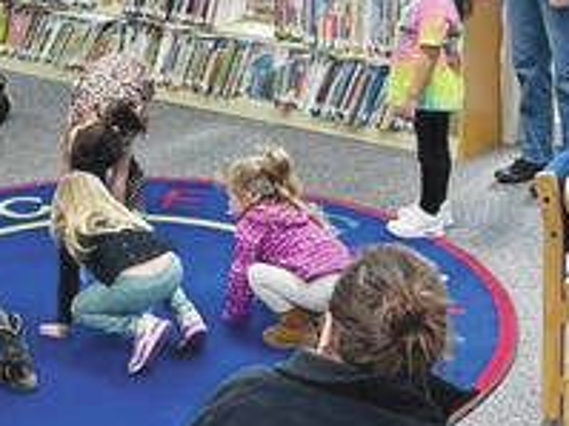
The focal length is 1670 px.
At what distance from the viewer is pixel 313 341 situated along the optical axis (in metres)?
5.58

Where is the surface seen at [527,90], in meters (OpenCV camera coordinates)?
(1.08, -0.55, 7.50)

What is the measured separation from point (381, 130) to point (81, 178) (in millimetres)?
2931

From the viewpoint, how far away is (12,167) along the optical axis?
7.74m

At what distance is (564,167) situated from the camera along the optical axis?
4.90 meters

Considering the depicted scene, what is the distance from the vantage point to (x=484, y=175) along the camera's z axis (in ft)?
24.9

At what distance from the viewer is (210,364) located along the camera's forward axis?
5478mm

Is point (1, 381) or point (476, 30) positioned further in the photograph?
point (476, 30)

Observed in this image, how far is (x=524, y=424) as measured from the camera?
201 inches

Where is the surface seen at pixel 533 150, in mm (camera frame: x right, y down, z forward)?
(1110, -282, 7525)

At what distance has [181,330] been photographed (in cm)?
557

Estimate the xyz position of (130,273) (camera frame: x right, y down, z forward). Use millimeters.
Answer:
(-496, 193, 5354)

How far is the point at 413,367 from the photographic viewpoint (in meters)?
2.71

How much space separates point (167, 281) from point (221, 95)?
3.44m

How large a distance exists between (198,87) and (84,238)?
3.50 m

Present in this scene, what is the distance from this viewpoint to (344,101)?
8.18 meters

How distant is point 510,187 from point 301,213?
82.9 inches

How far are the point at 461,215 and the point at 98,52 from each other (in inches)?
114

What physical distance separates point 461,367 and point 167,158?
2.72 metres
